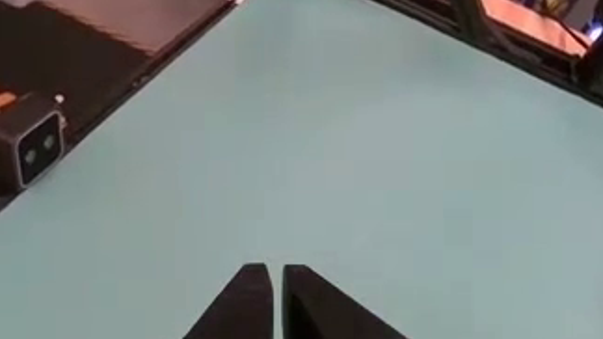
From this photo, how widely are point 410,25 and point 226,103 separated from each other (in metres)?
0.273

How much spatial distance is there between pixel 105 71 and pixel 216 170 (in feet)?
4.784

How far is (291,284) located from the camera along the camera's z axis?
0.098 meters

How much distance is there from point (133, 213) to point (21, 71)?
1.480 meters

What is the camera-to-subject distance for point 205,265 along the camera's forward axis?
0.386m

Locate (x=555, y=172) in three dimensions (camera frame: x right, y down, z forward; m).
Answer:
(0.227, 0.003, 0.573)

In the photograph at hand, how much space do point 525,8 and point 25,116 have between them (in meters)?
0.631

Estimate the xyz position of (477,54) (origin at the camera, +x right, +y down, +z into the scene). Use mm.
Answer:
(186, -122, 680)

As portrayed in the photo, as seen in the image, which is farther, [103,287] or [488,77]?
[488,77]

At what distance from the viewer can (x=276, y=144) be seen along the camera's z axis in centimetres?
48.7

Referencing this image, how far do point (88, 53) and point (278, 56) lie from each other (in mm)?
1411

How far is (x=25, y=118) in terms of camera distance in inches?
14.09

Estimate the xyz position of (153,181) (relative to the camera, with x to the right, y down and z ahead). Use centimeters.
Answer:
(-10.5, 0.8, 42.1)

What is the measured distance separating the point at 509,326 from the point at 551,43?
403mm

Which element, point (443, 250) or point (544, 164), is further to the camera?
point (544, 164)

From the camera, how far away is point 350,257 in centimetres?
42.9

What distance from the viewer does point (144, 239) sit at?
0.385m

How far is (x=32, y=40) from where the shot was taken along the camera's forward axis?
1.773 meters

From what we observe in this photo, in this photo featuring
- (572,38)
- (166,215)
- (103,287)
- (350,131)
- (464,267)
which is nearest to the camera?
(103,287)

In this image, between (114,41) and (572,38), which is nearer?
(572,38)

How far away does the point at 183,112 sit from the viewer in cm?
47.9

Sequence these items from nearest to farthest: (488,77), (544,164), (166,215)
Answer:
1. (166,215)
2. (544,164)
3. (488,77)

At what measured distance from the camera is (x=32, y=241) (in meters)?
0.357
